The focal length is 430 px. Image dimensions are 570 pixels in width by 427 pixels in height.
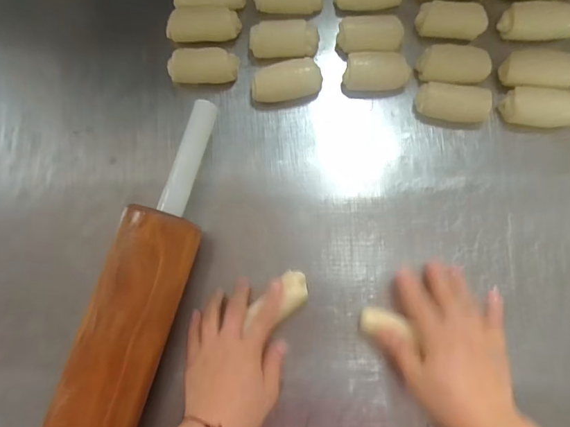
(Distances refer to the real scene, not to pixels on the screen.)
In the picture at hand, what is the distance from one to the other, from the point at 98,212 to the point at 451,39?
16.59 inches

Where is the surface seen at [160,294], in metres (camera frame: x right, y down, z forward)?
(-0.113, 0.073, 0.380)

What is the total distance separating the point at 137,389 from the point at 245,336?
0.349ft

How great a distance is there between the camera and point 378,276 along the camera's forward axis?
1.440ft

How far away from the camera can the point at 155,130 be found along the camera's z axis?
473 millimetres

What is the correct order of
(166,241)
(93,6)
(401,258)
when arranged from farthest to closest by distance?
(93,6) → (401,258) → (166,241)

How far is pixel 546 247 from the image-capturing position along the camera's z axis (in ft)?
1.454

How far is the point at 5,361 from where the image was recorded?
0.424m

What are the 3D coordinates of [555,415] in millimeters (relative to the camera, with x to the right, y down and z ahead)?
(250, 187, 403)

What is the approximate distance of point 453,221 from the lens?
1.470ft

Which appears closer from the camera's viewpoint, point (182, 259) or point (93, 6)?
point (182, 259)

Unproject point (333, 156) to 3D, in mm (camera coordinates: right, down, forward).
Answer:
(53, -62, 465)

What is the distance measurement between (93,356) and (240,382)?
0.129 meters

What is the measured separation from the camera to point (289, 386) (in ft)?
1.405

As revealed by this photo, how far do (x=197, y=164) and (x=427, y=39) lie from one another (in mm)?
285

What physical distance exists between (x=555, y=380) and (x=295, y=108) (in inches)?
14.68

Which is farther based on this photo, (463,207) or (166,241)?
(463,207)

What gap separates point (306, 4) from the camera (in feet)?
1.556

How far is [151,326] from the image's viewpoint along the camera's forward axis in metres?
0.377

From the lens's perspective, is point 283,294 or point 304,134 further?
point 304,134

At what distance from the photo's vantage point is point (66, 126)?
472mm

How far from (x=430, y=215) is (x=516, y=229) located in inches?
3.42

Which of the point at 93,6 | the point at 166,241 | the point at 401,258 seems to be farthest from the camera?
the point at 93,6
